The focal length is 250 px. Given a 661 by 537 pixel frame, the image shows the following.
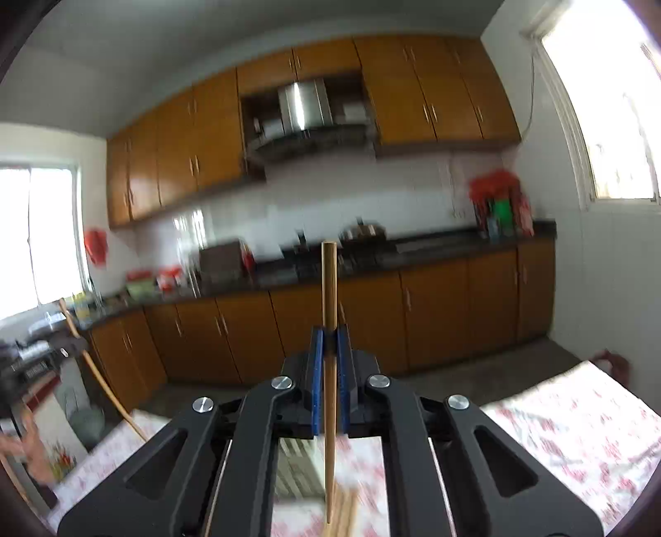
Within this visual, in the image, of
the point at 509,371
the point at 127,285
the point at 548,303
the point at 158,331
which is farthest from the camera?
the point at 127,285

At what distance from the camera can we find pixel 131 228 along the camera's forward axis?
6.735 ft

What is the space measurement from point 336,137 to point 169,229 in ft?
5.841

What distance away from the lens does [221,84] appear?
4.815 feet

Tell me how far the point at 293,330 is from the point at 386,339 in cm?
55.9

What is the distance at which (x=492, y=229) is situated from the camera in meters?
1.554

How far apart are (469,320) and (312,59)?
207.4 cm

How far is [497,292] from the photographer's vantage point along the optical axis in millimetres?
1332

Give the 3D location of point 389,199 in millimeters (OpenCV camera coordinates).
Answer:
(451, -528, 1870)

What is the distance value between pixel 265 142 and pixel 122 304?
69.26 inches

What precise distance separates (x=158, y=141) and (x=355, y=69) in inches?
65.38

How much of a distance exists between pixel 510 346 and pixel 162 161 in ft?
9.826

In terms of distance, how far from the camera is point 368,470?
1.074ft

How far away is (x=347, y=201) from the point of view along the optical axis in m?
1.904

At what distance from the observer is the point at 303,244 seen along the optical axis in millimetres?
1542

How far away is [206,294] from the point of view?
1530mm

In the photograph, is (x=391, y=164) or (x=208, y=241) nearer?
(x=391, y=164)

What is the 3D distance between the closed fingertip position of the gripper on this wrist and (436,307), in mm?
1419

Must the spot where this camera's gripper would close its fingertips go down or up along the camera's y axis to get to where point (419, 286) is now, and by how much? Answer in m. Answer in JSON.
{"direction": "down", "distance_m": 0.068}

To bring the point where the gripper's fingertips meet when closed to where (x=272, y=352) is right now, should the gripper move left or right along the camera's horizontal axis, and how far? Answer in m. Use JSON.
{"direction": "left", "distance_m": 0.370}

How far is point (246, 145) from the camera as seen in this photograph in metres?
1.574

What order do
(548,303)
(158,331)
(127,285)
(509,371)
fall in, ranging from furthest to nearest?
(127,285)
(158,331)
(548,303)
(509,371)

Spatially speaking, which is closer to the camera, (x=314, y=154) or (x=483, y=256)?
(x=483, y=256)

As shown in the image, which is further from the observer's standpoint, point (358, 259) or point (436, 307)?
point (358, 259)

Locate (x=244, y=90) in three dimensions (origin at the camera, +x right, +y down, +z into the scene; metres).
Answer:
(-0.629, -1.307, 1.467)

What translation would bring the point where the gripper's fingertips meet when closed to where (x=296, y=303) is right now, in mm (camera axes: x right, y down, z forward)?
(-195, 169, 1338)

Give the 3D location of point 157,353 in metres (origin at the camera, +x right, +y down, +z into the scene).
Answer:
(-1.424, 0.704, 1.668)
